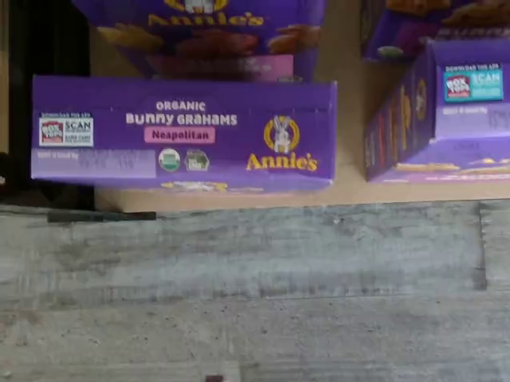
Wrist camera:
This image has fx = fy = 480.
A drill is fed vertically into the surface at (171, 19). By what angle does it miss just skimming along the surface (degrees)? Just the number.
0
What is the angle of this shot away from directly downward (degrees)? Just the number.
8
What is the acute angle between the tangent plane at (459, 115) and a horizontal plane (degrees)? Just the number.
8
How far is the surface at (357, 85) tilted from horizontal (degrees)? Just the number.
2
